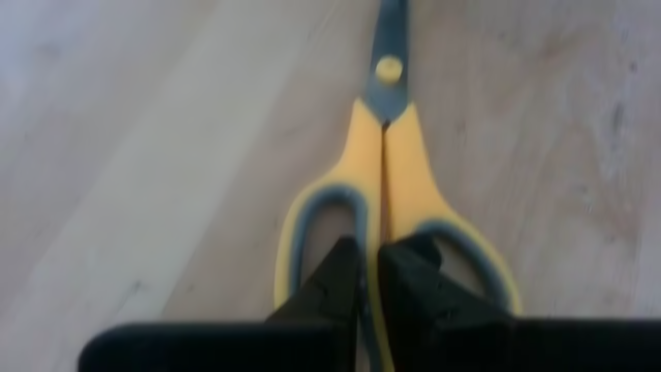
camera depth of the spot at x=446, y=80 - 3.9 inches.
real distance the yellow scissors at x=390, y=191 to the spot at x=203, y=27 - 3.0 inches.
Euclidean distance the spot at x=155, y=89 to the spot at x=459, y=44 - 3.6 inches.
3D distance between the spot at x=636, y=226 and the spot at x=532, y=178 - 1.2 inches.
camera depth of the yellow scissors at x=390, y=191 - 3.7 inches.
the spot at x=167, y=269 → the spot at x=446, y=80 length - 3.7 inches.
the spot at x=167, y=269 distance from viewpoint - 3.4 inches.
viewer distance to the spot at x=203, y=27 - 4.0 inches.
